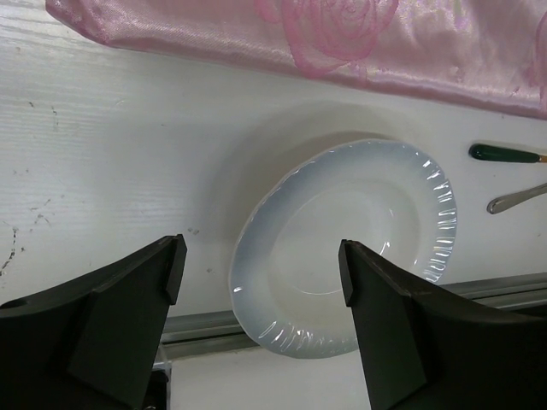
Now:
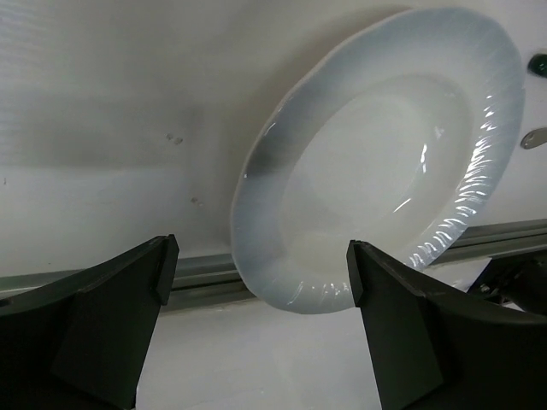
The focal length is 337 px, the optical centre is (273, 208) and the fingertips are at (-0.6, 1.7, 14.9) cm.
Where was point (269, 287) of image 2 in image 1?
[264, 333]
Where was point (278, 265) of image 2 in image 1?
[271, 316]
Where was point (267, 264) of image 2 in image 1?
[260, 315]
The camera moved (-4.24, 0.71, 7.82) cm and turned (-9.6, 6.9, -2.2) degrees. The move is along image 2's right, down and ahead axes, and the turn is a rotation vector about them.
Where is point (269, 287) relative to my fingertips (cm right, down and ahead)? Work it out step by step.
In image 1: (264, 333)
Lens distortion: small
Corrected for the turn = (264, 333) rotated by (9.6, -6.9, 2.2) degrees = (221, 272)
Shift in x = 221 - 269 = -48 px
Pixels from centre = 221 - 273 = -52 px
Depth = (focal length * move right - pixels from centre * move ahead) / shift = (337 * (-4.24) - (-52) * 7.82) / (-48) = (-1428.88 - (-406.64)) / (-48) = -1022.24 / (-48) = 21.3 cm
Right of the camera = (x - centre x) * depth / focal length = (269 - 273) * 21.3 / 337 = -0.3 cm
Down from the camera = (y - centre y) * depth / focal length = (287 - 208) * 21.3 / 337 = 5.0 cm
From the fingertips = (right, down, depth) - fingertips = (-0.3, 5.0, 21.3) - (-0.6, 1.7, 14.9) = (0.3, 3.3, 6.4) cm
Between the fingers? no
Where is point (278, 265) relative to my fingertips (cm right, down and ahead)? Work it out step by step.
In image 1: (271, 316)
Lens distortion: small
Corrected for the turn = (271, 316) rotated by (9.6, -6.9, 2.2) degrees = (228, 256)
Shift in x = 228 - 278 = -50 px
Pixels from centre = 228 - 273 = -45 px
Depth = (focal length * move right - pixels from centre * move ahead) / shift = (337 * (-4.24) - (-45) * 7.82) / (-50) = (-1428.88 - (-351.9)) / (-50) = -1076.98 / (-50) = 21.5 cm
Right of the camera = (x - centre x) * depth / focal length = (278 - 273) * 21.5 / 337 = 0.3 cm
Down from the camera = (y - centre y) * depth / focal length = (265 - 208) * 21.5 / 337 = 3.6 cm
From the fingertips = (right, down, depth) - fingertips = (0.3, 3.6, 21.5) - (-0.6, 1.7, 14.9) = (0.9, 1.9, 6.6) cm
Between the fingers? no
